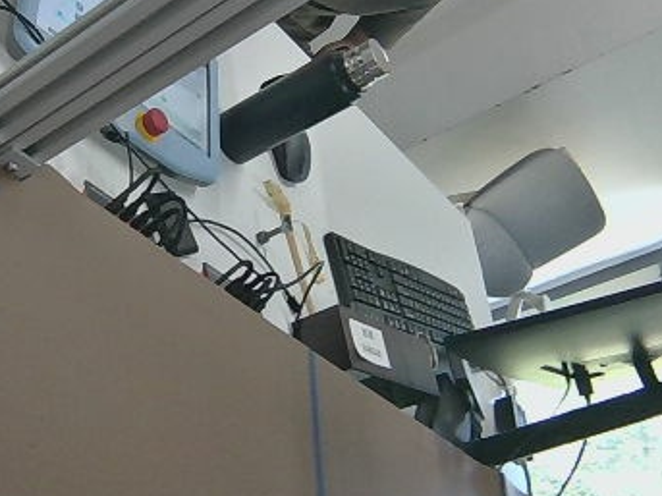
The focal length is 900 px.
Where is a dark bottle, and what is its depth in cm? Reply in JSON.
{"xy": [323, 85], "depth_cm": 105.3}
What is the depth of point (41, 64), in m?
0.565
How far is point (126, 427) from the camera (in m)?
0.632
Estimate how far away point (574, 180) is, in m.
2.313
